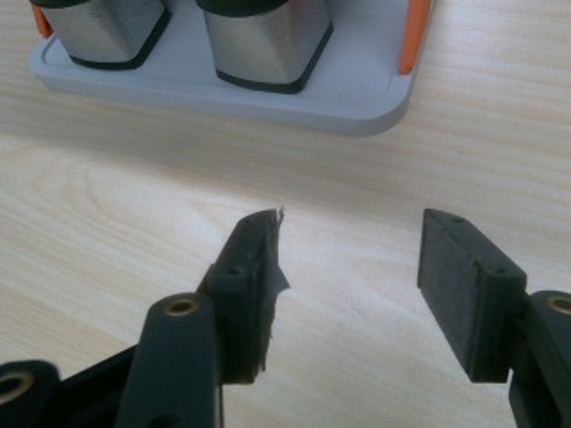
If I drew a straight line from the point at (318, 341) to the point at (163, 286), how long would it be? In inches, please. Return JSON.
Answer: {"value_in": 2.9}
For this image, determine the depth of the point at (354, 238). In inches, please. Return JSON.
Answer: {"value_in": 6.6}
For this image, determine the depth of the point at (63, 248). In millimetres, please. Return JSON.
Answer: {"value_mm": 201}
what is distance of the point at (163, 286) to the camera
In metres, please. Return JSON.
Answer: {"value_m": 0.178}
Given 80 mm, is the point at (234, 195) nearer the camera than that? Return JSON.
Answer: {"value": false}
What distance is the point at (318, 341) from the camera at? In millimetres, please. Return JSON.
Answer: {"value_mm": 153}
